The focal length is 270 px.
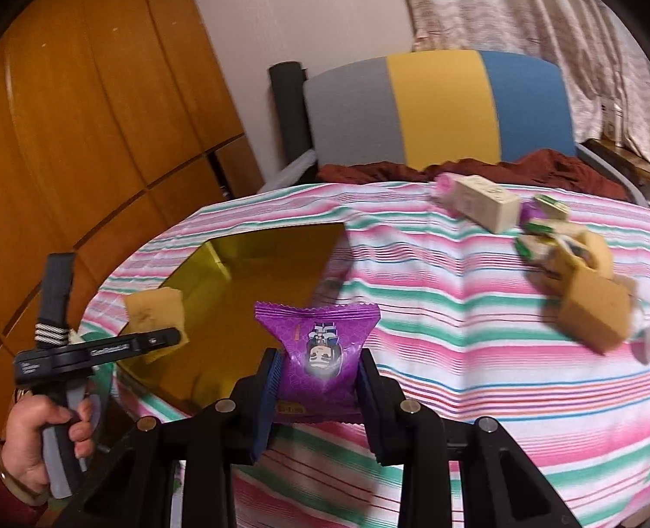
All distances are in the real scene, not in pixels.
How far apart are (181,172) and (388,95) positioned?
0.905 metres

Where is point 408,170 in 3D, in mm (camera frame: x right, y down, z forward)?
(199, -225, 588)

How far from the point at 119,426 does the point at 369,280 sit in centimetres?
39.2

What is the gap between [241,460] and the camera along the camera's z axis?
5.8 centimetres

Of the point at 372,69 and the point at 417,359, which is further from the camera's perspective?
the point at 372,69

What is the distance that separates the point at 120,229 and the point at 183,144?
1.624 feet

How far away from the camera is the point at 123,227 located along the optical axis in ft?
2.459

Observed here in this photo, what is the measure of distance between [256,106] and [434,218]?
1.336 metres

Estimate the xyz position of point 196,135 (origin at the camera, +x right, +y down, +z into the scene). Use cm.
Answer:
(-59.5, -62.2, 105.4)

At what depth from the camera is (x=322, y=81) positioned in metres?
0.943

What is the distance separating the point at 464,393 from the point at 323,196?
0.463 m

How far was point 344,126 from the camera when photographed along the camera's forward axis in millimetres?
983

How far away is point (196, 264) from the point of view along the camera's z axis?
0.428 meters

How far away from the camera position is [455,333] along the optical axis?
0.227m

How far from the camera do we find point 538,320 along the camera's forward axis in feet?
0.644

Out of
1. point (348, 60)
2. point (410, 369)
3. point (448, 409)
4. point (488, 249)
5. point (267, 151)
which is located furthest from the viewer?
point (267, 151)

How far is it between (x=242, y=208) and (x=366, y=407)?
0.667 metres

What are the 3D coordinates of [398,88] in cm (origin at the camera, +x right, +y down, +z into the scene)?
(28.1, -67.7, 83.1)

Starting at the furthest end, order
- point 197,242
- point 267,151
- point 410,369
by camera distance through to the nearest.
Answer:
point 267,151 > point 197,242 > point 410,369

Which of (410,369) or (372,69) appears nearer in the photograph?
(410,369)

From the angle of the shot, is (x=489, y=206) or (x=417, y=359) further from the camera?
(x=489, y=206)

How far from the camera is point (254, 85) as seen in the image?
1.197m

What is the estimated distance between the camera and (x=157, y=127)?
845 millimetres
